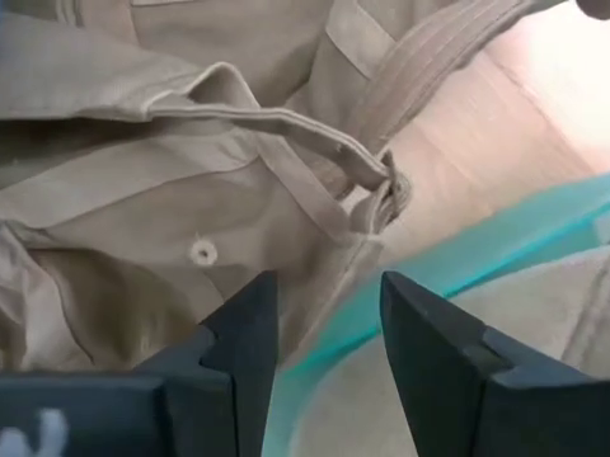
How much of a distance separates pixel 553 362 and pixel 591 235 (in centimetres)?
9.5

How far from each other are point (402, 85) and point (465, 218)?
76 millimetres

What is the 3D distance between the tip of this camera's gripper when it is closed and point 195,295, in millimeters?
49

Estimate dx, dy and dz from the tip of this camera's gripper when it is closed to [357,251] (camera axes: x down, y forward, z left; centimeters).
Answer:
(-1.2, 0.9, -0.7)

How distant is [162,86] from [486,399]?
0.111 m

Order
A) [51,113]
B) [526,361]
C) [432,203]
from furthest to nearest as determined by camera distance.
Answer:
[432,203], [51,113], [526,361]

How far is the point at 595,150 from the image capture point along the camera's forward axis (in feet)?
0.623

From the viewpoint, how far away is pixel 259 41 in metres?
0.164

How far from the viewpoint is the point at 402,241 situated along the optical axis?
180 mm

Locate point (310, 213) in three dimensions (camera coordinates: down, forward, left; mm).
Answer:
(-5, 128, -2)

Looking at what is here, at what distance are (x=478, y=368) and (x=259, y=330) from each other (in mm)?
37

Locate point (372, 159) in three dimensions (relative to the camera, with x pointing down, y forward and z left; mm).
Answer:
(-20, 121, -20)

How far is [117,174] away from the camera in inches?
5.14

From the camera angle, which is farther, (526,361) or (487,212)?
(487,212)

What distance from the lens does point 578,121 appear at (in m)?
0.189

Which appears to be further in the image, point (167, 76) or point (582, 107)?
point (582, 107)

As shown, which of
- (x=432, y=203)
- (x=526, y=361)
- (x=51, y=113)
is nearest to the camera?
(x=526, y=361)

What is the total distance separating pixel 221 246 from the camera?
0.133 m

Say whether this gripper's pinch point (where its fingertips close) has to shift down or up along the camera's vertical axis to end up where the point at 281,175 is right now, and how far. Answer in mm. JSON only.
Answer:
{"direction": "up", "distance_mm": 35}

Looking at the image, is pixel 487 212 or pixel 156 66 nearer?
pixel 156 66

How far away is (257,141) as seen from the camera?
13.1 cm

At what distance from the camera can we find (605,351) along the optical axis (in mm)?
107

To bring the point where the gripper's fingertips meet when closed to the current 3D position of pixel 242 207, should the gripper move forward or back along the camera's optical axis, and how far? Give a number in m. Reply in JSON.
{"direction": "forward", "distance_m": 0.023}

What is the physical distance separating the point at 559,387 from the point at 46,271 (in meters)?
0.141

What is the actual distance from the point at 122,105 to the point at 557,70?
0.185m

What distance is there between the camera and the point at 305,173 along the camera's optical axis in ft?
0.424

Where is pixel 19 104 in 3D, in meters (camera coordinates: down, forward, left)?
(-0.035, 0.116, 0.082)
